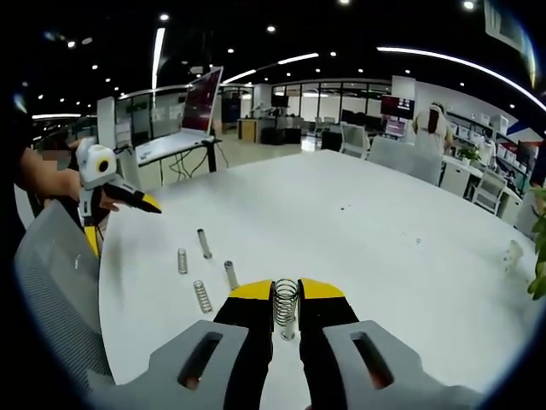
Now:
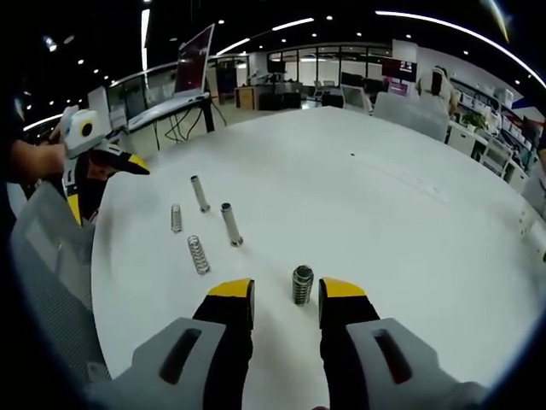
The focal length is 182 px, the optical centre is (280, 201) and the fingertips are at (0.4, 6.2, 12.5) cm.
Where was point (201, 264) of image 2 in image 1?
[204, 305]
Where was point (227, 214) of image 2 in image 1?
[229, 271]
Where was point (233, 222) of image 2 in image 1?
[234, 276]
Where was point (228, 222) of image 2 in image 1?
[229, 276]
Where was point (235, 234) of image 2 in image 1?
[234, 284]
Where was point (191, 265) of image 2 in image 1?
[196, 304]
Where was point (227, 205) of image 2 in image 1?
[229, 263]
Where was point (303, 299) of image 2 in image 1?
[288, 336]
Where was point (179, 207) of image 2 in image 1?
[185, 251]
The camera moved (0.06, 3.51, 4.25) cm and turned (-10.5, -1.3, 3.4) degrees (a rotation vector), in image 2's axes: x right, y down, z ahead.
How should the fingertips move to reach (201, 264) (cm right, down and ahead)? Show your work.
Match in image 1: (204, 305)
Lens distortion: too large to triangulate
Depth by eye: about 18.4 cm
Right of the camera: about -9.0 cm
Down from the camera: about 7.2 cm
From the fingertips = (right, down, depth) - fingertips = (-9.0, 7.2, 18.4) - (0.4, 6.2, 12.5) = (-9.4, 1.0, 5.9) cm
Between the fingers? no
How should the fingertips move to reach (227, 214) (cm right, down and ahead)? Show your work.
Match in image 1: (229, 271)
Lens distortion: too large to triangulate
Depth by eye: about 18.0 cm
Right of the camera: about -5.4 cm
Down from the camera: about 1.3 cm
From the fingertips = (right, down, depth) - fingertips = (-5.4, 1.3, 18.0) - (0.4, 6.2, 12.5) = (-5.8, -4.9, 5.5) cm
Between the fingers? no
